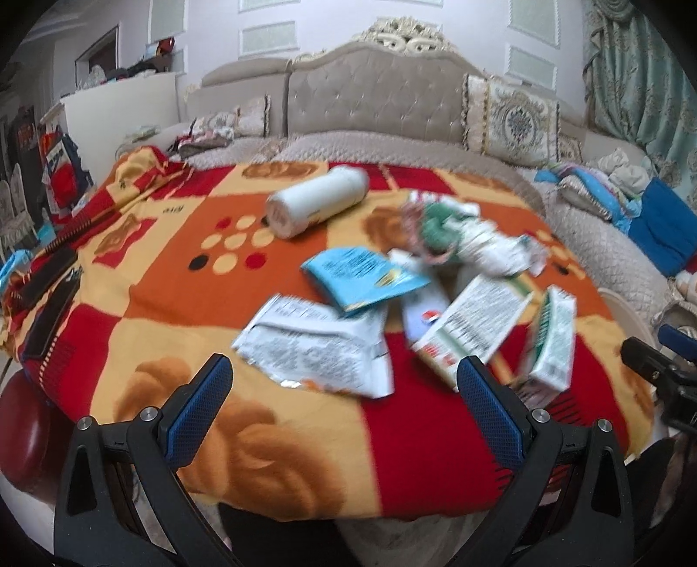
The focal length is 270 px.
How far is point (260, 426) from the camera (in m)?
0.167
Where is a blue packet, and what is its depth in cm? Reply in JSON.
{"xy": [360, 279], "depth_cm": 24.5}
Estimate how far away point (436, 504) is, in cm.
12.5
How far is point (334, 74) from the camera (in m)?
1.267
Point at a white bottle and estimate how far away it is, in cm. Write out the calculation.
Position in the image: (318, 205)
Edge pixels: (309, 179), (326, 220)
Size in pixels = √((326 − 309)² + (220 − 179)²) = 44 px
Physical size ≈ 6.1 cm
Depth = focal length × physical size ÷ size in pixels = 270 × 6.1 ÷ 44 = 37.4 cm
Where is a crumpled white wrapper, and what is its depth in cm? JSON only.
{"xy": [318, 345], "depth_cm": 19.3}
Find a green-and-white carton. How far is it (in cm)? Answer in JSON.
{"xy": [551, 336], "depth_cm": 16.5}
